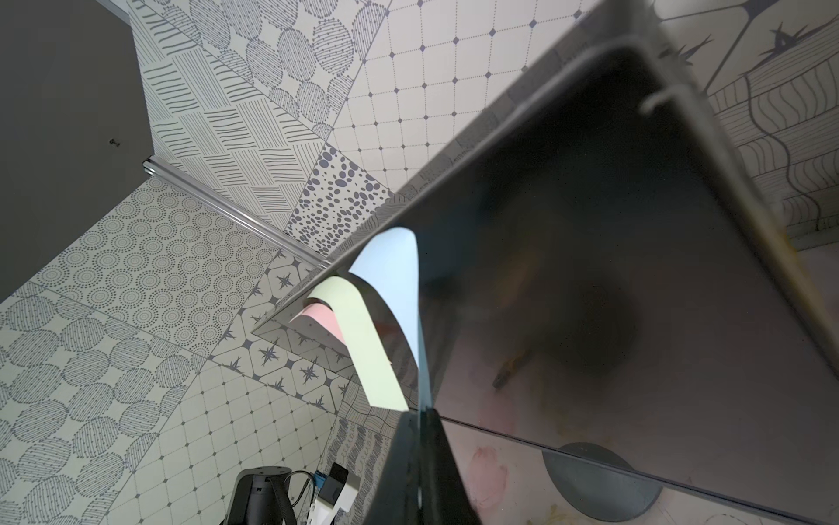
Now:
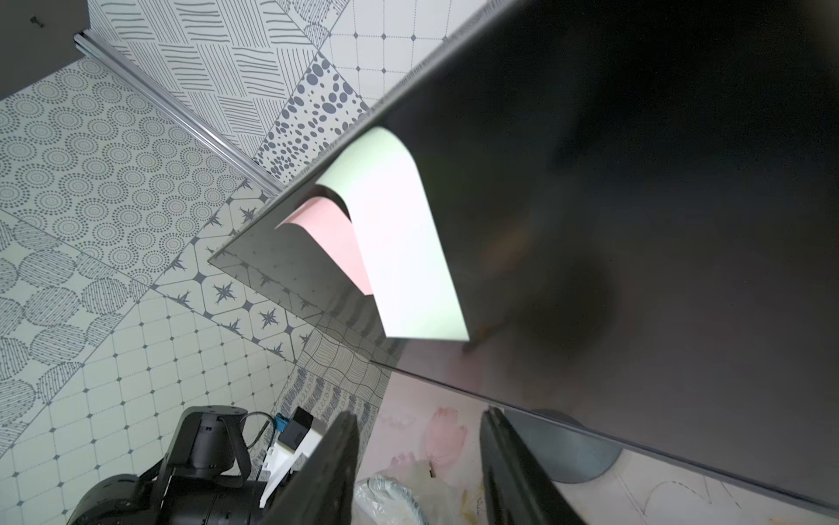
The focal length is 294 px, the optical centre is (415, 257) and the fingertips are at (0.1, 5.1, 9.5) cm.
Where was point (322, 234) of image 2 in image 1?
[327, 324]
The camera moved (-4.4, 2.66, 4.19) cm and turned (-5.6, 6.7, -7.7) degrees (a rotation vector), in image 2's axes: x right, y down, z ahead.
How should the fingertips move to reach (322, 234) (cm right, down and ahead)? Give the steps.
Match in image 1: (327, 324)
Lens distortion: small, but non-square pixels can throw off triangulation
Estimated depth ≈ 17.2 cm
Right of the camera ≈ -5.5 cm
Down from the camera ≈ -1.2 cm
From the fingertips = (right, down, depth) − fingertips = (-5.5, -1.2, 17.2) − (0.1, 5.1, 9.5) = (-5.6, -6.3, 7.7) cm
Between the fingers? no
